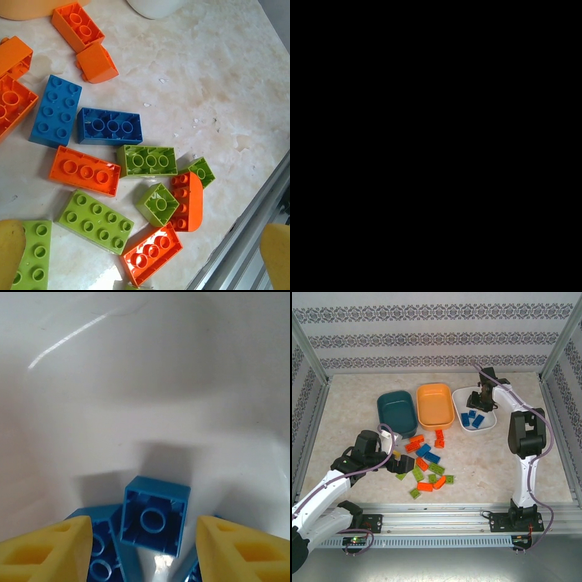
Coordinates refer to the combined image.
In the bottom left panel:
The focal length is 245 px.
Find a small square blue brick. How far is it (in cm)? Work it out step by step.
Location: (155, 517)
Edge pixels: (147, 548), (159, 480)
Apparent span = √((159 - 147)² + (548 - 480)²) = 69 px
Actual span ≈ 3.6 cm
Depth = focal length · actual span / apparent span = 245 · 3.6 / 69 = 12.8 cm
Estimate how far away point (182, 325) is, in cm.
12.4
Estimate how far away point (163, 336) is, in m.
0.128
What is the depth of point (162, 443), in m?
0.138
